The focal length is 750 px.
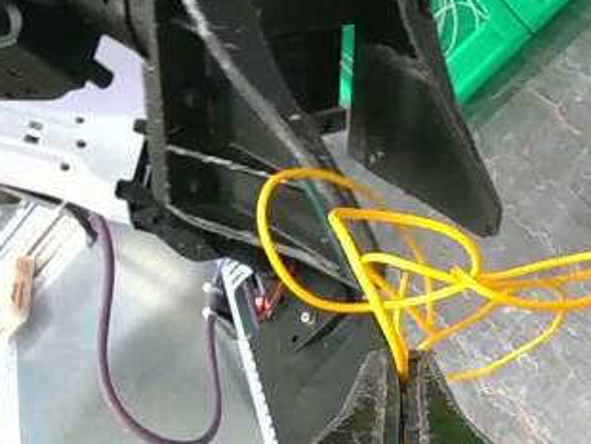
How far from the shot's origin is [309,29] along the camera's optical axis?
0.263 m

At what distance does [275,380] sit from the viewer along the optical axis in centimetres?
56.8

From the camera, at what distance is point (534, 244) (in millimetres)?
444

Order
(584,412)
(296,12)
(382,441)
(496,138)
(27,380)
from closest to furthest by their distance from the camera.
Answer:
(382,441) < (296,12) < (584,412) < (496,138) < (27,380)

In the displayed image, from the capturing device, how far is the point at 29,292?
954 millimetres

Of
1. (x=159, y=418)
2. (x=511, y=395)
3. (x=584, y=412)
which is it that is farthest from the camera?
(x=159, y=418)

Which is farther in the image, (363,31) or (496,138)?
(496,138)

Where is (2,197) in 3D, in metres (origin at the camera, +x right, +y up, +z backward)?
(-0.416, 0.033, -1.153)

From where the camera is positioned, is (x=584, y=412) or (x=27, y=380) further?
(x=27, y=380)

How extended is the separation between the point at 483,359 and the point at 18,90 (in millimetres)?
287

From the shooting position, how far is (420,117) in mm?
256

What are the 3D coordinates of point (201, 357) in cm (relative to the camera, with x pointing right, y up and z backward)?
(-7.9, -11.7, -65.2)

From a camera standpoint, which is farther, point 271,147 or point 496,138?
point 496,138

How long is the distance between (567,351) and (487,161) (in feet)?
0.503

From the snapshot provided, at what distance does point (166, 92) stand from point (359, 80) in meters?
0.076

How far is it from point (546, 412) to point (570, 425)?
0.018 m

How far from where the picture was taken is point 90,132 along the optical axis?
1.681ft

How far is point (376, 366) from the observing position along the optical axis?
0.132 metres

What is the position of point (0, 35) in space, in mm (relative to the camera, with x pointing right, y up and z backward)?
(-116, 74, -326)

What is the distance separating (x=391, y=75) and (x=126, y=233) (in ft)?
2.020

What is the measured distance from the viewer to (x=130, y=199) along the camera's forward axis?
1.629 ft

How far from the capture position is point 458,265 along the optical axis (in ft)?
1.584

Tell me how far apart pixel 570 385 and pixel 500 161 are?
0.166m
